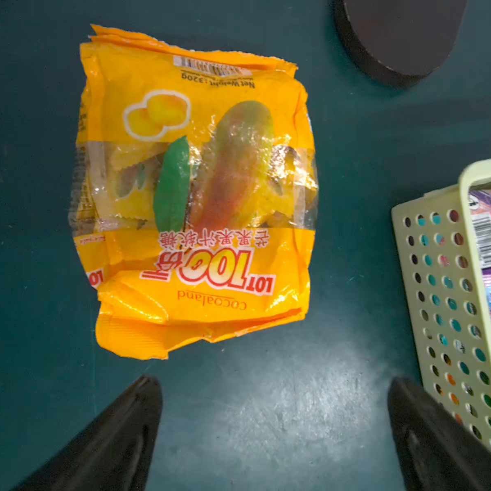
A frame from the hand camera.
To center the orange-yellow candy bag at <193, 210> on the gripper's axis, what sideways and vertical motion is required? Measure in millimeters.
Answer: left: 49 millimeters and up: 26 millimeters
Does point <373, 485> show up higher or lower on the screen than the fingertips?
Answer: lower
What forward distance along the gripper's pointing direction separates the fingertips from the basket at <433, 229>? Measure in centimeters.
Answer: ~12 centimeters
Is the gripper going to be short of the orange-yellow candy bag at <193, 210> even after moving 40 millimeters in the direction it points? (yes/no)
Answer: yes
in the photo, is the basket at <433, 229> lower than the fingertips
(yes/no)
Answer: no
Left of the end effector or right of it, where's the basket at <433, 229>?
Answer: right
